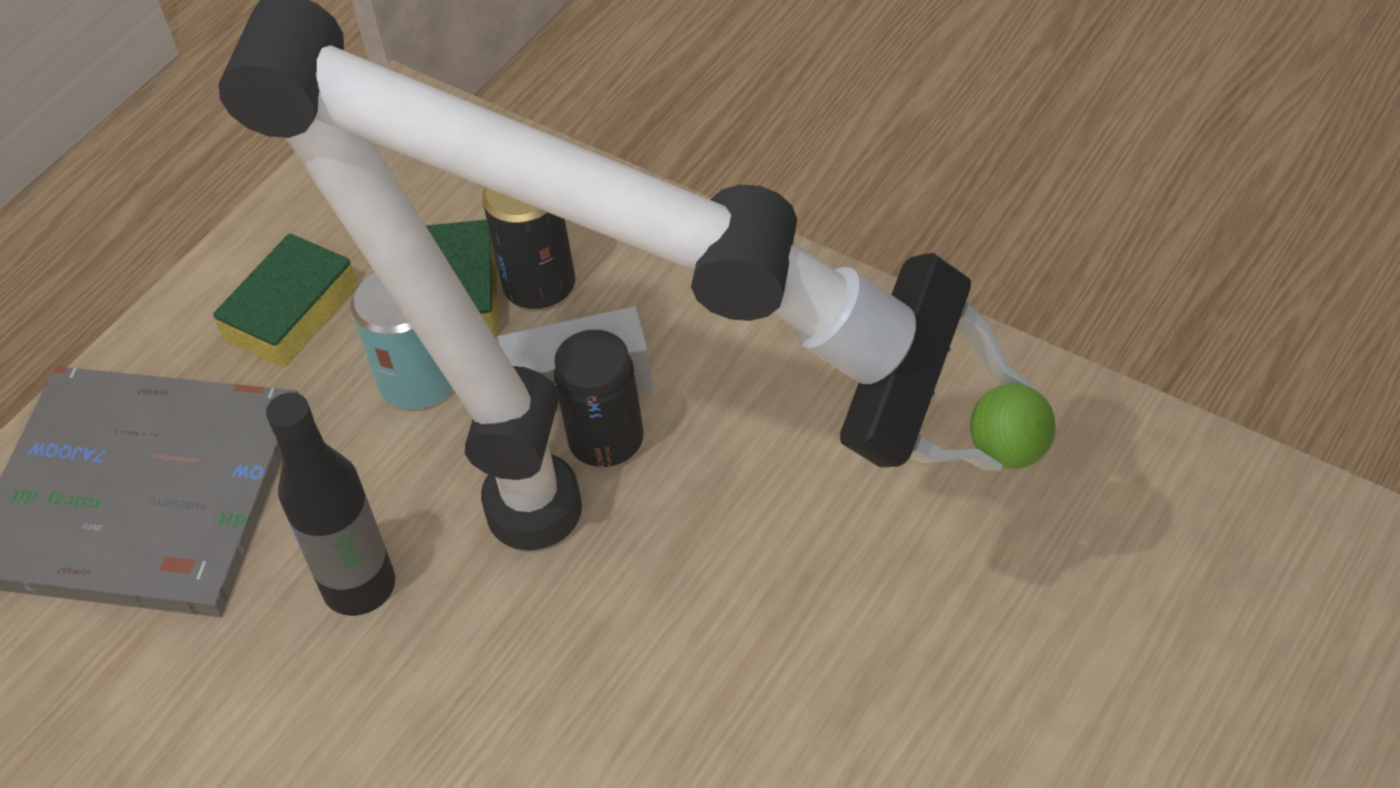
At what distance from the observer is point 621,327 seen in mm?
1524

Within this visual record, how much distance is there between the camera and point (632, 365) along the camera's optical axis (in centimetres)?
145.0

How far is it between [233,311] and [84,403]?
0.484ft

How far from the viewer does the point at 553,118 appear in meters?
2.94

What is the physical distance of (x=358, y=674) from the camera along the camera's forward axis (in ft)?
4.60

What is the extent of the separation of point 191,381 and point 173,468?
92mm

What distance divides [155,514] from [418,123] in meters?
0.53

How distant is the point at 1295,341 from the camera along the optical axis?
2561 millimetres

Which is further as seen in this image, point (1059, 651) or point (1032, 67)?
point (1032, 67)

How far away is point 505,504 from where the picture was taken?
1.45 m

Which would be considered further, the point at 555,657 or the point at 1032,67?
the point at 1032,67

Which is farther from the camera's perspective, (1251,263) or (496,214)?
(1251,263)

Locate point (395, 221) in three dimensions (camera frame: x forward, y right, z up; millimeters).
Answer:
(1199, -201, 114)

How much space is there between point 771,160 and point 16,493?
157.1 centimetres

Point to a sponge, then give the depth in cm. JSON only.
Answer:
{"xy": [285, 299], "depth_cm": 159.4}

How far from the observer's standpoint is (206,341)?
1.62 meters

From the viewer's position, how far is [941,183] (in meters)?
2.79

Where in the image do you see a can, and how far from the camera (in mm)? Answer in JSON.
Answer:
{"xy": [529, 251], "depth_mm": 1549}

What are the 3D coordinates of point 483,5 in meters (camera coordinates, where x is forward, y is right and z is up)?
(2.897, -0.345, 0.620)
